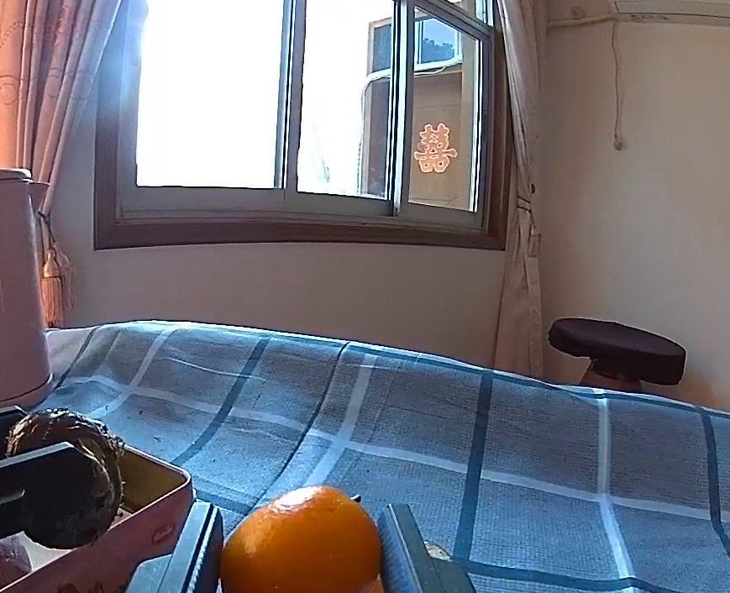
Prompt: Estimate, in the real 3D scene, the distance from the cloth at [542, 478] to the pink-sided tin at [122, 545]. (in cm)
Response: About 29.0cm

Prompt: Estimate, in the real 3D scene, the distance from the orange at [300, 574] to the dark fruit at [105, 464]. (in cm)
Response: About 6.9cm

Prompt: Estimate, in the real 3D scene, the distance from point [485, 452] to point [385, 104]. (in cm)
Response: About 174.2cm

